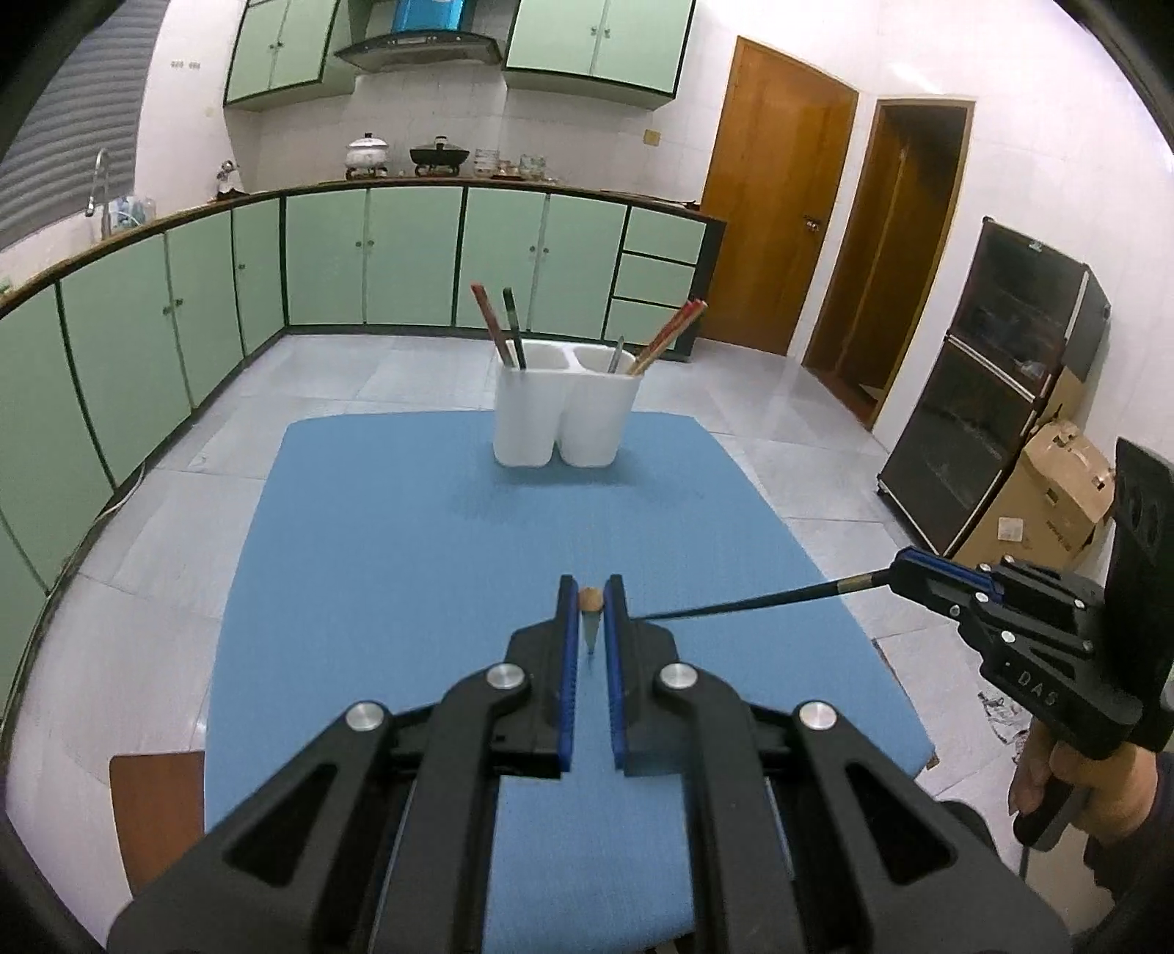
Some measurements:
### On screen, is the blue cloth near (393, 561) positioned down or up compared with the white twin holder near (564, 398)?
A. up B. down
B

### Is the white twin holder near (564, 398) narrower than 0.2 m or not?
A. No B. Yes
B

